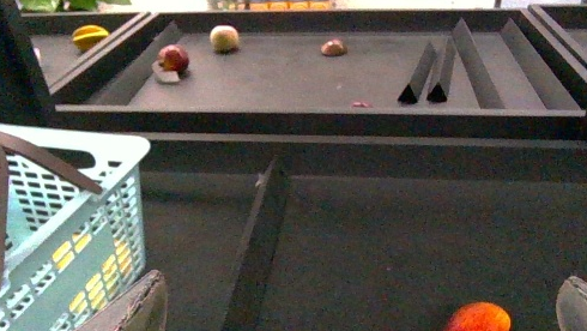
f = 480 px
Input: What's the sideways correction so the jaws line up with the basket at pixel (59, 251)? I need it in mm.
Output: left 260
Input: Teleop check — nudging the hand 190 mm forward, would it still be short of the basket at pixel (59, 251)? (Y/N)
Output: Y
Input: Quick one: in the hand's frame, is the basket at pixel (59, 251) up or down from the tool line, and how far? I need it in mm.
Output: down 212
